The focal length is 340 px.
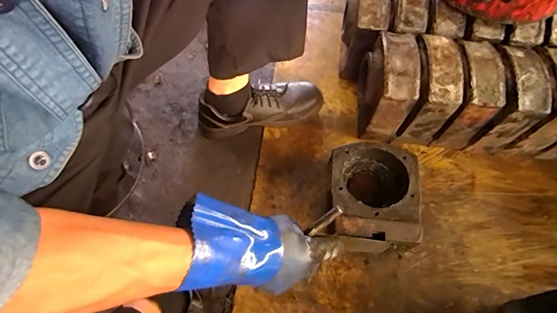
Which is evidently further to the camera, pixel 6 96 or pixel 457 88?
pixel 457 88

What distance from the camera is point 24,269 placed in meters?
0.230

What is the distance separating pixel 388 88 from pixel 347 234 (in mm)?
264

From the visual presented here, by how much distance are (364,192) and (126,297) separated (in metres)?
0.528

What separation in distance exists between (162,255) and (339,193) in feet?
1.201

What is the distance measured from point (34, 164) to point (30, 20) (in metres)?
0.157

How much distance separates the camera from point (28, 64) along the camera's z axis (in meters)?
0.214

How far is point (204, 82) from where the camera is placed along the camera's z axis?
2.694ft

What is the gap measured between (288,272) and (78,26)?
318 mm

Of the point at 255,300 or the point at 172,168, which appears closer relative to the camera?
the point at 255,300

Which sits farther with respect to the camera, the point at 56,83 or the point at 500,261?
the point at 500,261

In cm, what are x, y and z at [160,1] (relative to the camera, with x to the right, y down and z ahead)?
(-14.8, -19.5, 42.6)

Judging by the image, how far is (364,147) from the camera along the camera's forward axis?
0.649 m

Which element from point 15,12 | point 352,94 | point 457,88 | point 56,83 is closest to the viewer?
point 15,12

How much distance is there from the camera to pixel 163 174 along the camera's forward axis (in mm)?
715

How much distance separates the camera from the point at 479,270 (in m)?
0.632

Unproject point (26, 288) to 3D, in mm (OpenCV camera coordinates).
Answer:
(-176, 92, 238)

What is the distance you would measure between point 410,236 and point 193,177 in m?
0.426

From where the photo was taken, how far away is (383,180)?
2.298ft

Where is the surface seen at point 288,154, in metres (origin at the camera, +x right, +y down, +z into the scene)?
(0.021, -0.005, 0.733)

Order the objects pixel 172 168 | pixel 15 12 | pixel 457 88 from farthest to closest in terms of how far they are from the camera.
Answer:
pixel 172 168
pixel 457 88
pixel 15 12

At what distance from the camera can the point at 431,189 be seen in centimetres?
70.3

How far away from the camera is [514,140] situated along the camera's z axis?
700 millimetres
